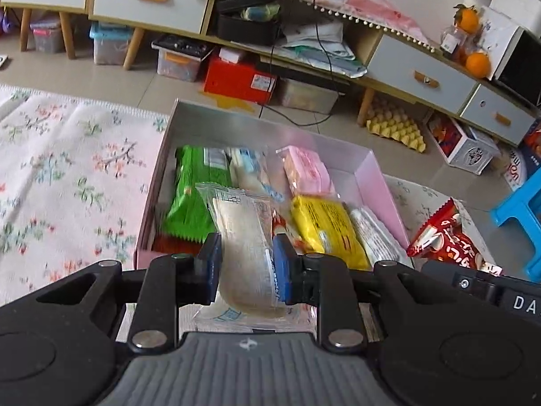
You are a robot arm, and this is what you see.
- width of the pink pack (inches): 1.6
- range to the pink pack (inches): 12.5
